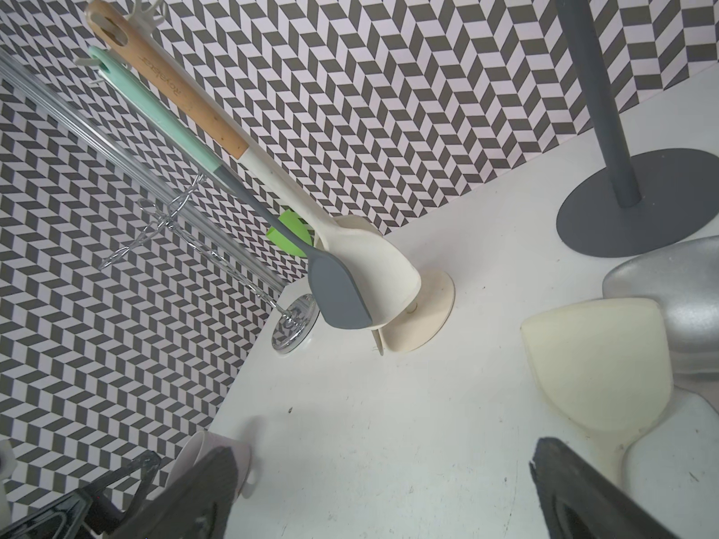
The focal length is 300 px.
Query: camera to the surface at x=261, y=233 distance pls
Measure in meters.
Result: Approximately 0.825 m
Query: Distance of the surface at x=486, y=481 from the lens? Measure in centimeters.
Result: Approximately 24.0 cm
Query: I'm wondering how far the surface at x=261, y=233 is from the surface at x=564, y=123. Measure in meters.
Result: Approximately 0.688 m
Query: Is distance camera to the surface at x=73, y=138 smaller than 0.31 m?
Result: No
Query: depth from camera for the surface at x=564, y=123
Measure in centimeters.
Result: Approximately 44.8 cm
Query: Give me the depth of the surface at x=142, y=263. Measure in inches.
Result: Approximately 28.7 in
